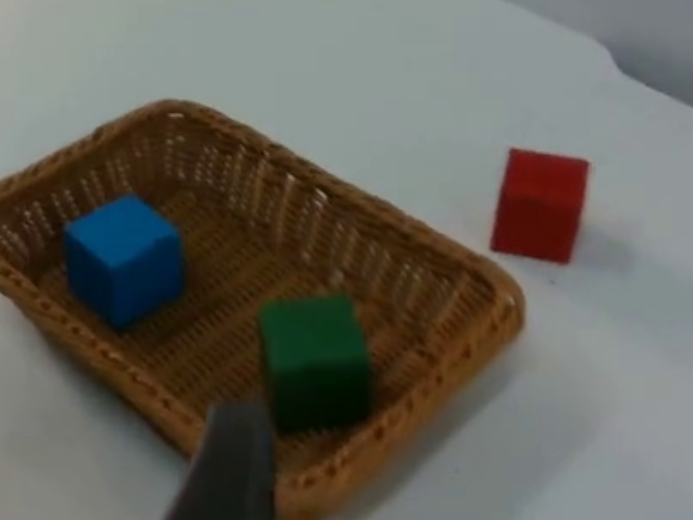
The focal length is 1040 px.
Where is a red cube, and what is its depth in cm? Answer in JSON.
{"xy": [542, 193], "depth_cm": 63.4}
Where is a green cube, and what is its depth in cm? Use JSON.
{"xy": [318, 376], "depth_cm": 52.0}
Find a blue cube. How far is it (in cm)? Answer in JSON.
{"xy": [124, 253], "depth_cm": 58.8}
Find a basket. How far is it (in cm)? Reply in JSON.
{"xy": [271, 230], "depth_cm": 66.0}
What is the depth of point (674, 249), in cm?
66.4
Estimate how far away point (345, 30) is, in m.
0.888
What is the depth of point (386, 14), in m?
0.906
